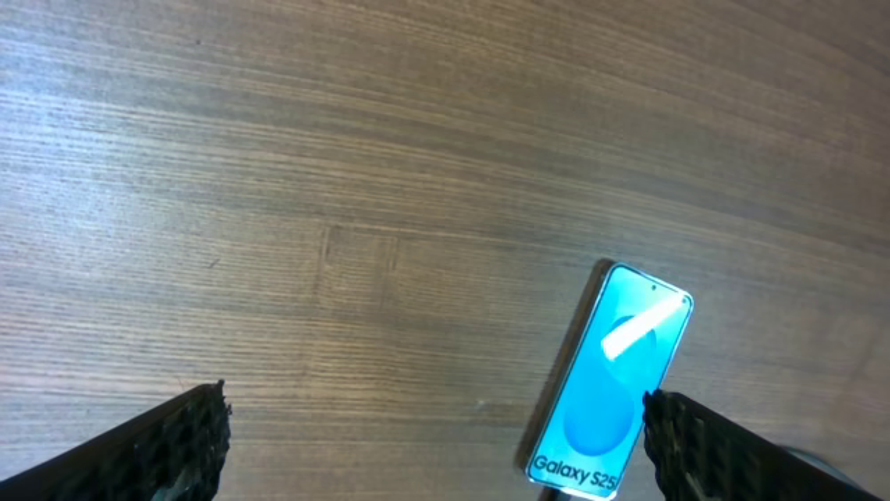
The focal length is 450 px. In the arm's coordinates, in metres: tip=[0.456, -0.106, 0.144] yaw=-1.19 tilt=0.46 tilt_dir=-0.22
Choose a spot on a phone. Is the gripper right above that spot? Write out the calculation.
Phone: at (632, 322)
Where the gripper would land: (365, 291)
Offset right in the image ≈ 0.167 m
Offset up in the image ≈ -0.024 m
Image right, in the arm's axes = (cos(yaw), sin(yaw)) = (cos(-1.19), sin(-1.19)) = (0.372, -0.928)
Image up, in the arm's axes = (-sin(yaw), cos(yaw)) = (0.928, 0.372)
Move = offset right · image right + offset up · image up = 0.167 · (0.372, -0.928) + (-0.024) · (0.928, 0.372) = (0.040, -0.164) m
New position = tip + move = (0.456, -0.106) + (0.040, -0.164) = (0.496, -0.270) m
Length of the move = √(0.040² + (-0.164)²) = 0.169 m
Lined up (within 0.02 m)? 0.169 ≥ 0.02, so no
